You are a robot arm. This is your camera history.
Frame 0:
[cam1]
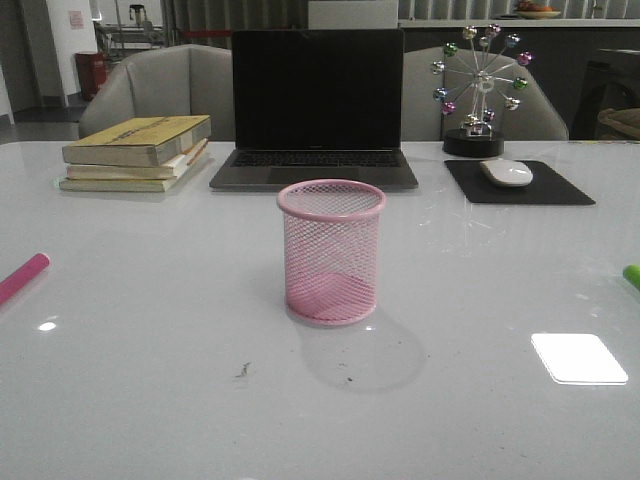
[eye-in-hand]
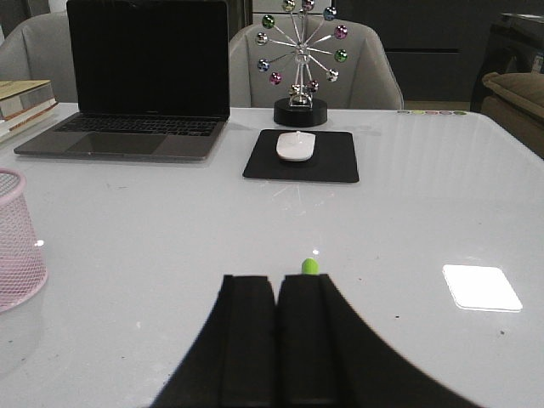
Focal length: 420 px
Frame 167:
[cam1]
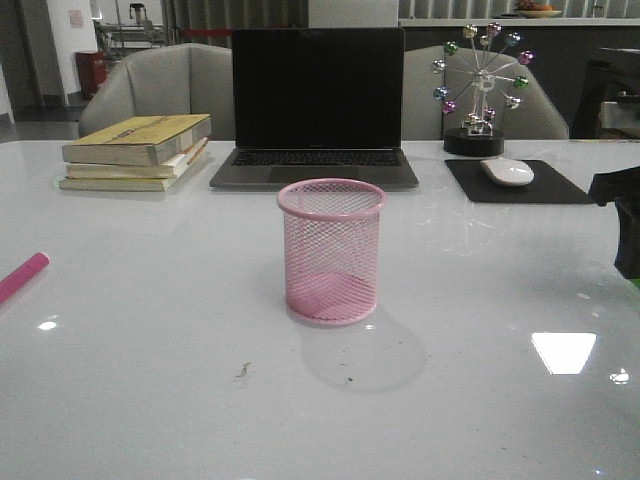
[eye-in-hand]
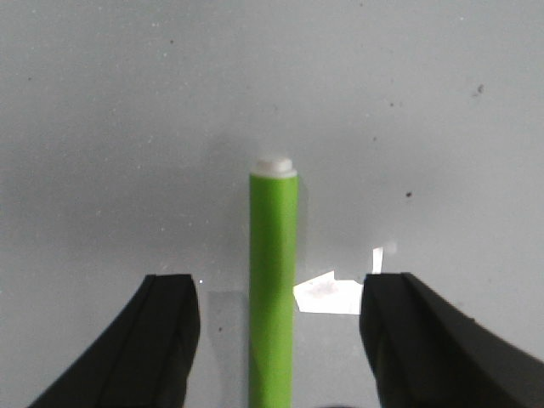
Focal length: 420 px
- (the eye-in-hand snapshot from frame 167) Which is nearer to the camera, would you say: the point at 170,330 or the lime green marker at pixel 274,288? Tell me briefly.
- The point at 170,330 is closer to the camera.
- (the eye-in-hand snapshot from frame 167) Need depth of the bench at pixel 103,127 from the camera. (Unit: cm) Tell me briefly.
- Its depth is about 14.2 centimetres.
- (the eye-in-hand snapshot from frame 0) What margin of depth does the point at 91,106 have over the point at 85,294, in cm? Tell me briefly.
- Approximately 45.5 centimetres.
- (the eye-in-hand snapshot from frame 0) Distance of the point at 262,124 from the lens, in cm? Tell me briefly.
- Its depth is about 80.0 centimetres.
